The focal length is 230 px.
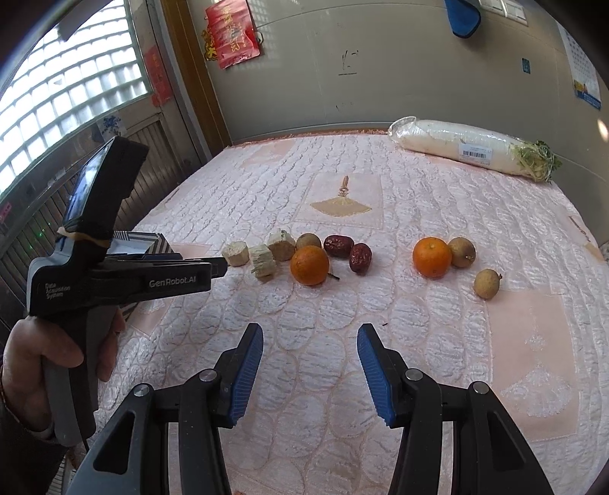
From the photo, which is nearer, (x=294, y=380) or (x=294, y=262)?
(x=294, y=380)

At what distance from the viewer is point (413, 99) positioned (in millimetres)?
479

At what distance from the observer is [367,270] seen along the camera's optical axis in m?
0.20

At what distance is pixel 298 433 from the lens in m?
0.12

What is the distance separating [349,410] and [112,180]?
0.638ft

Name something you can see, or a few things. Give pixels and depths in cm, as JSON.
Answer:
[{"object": "striped box", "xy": [157, 243], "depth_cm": 25.3}]

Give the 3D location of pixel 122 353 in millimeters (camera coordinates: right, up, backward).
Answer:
(-198, -89, -185)

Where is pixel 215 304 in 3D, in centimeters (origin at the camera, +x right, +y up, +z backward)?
(-8.5, -3.2, -20.9)

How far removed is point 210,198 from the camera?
38.2cm

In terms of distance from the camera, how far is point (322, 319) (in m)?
0.18

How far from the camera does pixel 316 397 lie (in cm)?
13.6

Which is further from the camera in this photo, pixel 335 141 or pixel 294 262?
pixel 335 141

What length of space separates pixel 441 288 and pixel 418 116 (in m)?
0.61

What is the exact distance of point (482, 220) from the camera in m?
0.21

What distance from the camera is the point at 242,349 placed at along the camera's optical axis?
0.10 meters

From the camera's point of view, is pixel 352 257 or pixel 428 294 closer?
pixel 428 294

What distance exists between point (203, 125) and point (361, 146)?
0.57 metres

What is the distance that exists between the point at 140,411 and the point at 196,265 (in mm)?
105
